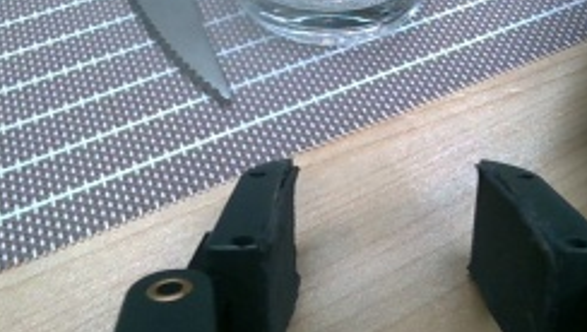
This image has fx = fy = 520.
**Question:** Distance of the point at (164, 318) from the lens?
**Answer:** 6.4 cm

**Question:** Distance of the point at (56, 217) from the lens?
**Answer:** 12.0 cm

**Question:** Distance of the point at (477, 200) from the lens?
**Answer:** 9.0 cm

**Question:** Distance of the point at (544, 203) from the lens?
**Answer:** 7.5 cm

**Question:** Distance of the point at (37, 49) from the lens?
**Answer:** 14.8 cm

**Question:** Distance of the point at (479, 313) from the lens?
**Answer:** 10.2 cm

